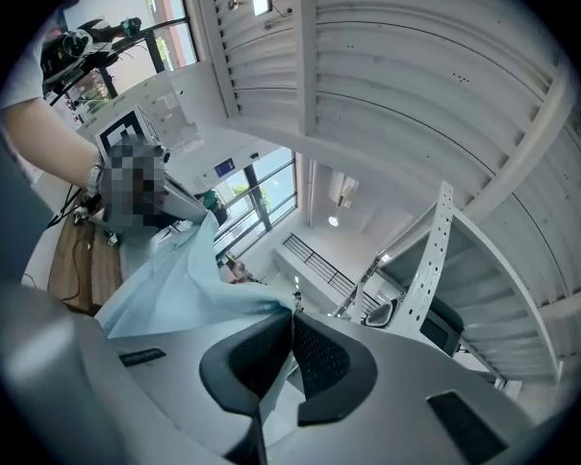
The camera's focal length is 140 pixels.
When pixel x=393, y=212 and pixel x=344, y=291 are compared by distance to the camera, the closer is pixel x=393, y=212.
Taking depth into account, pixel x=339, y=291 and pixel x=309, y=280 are 4 feet apart.
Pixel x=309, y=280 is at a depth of 19 feet.
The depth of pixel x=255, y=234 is 19 feet.
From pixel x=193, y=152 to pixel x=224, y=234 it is 9 feet.
